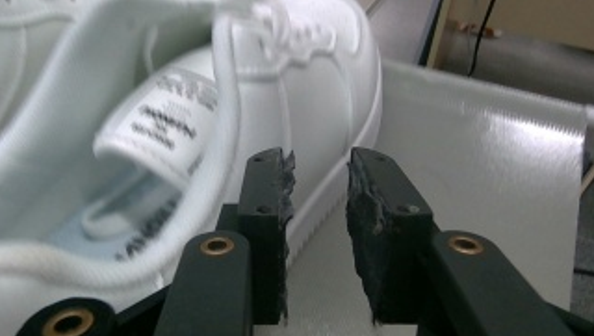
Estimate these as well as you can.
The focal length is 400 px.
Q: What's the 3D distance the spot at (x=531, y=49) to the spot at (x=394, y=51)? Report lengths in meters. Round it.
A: Just about 0.63 m.
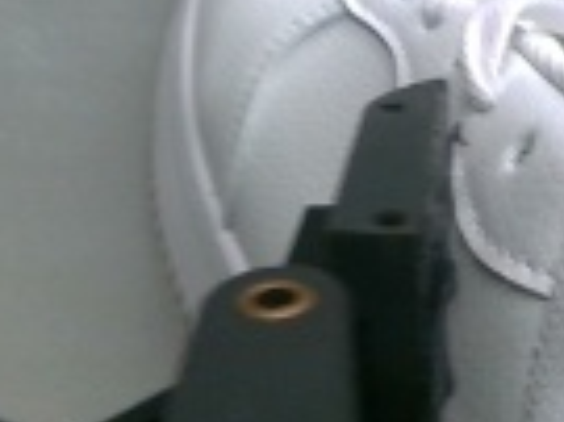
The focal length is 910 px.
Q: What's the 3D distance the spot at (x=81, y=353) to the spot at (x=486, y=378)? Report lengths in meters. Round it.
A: Just about 0.12 m.
